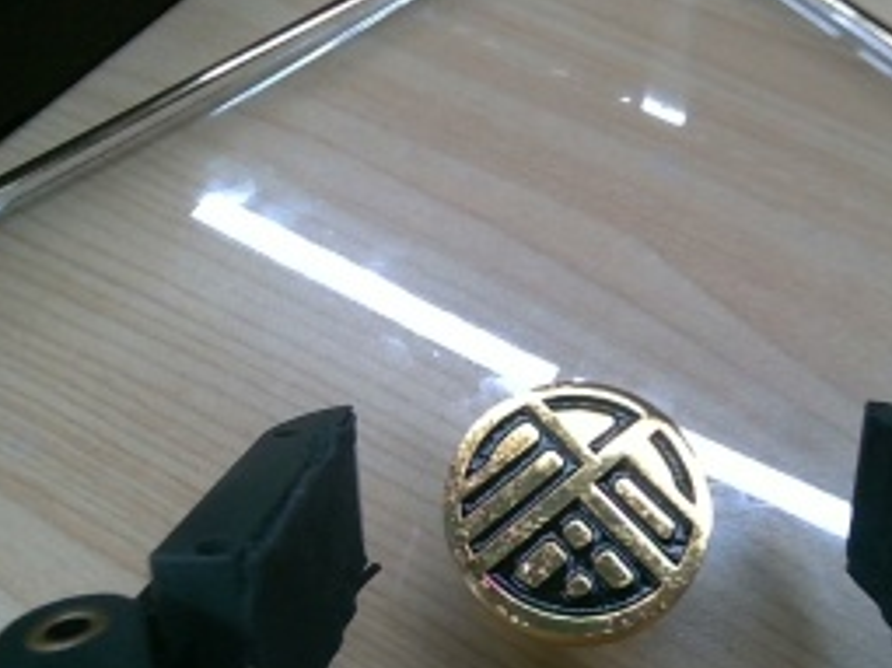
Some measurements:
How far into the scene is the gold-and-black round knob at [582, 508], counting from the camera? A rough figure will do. 0.10 m
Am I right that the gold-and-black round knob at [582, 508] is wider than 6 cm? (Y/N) N
